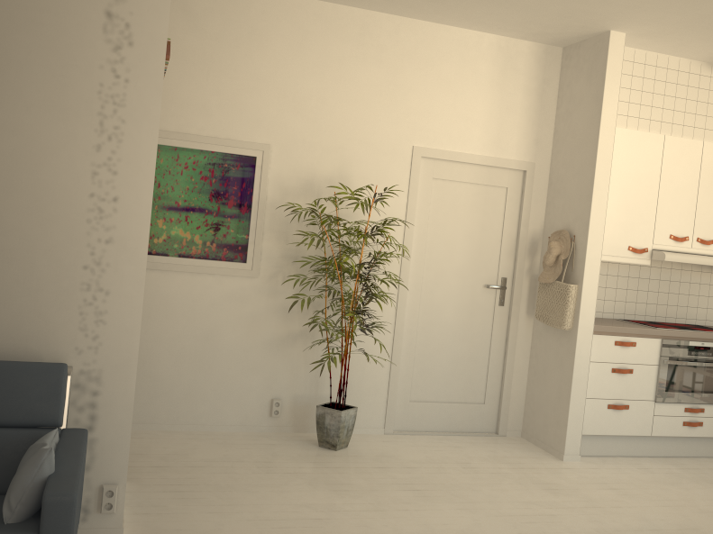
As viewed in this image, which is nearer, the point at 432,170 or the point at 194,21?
the point at 194,21

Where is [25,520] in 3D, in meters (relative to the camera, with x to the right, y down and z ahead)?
(-1.06, 0.81, 2.61)

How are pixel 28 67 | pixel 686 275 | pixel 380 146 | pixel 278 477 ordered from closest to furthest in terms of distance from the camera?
pixel 28 67, pixel 278 477, pixel 380 146, pixel 686 275

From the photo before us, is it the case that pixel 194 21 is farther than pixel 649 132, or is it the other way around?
pixel 649 132

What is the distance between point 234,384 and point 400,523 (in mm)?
1800

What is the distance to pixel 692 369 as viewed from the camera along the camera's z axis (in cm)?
563

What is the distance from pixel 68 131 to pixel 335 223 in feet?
7.06

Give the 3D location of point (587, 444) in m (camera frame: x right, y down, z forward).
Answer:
(1.61, 1.24, 5.51)

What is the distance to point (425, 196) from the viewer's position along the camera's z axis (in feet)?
18.4

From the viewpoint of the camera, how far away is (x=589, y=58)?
5.44 metres

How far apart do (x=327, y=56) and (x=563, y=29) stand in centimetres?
160

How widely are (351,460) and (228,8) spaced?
117 inches

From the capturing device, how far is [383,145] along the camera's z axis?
5484 mm

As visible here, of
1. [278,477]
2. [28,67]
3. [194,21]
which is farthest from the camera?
[194,21]

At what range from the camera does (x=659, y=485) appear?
497cm

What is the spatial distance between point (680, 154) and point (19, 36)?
4.49m

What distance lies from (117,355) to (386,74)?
2912mm

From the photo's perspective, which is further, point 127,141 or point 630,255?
point 630,255

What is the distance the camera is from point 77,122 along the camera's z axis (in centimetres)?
330

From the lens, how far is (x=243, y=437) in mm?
5226

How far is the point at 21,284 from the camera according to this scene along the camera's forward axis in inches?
130

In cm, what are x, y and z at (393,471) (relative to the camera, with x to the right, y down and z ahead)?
(22, 122, 477)

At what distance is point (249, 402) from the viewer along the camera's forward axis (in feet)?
17.6
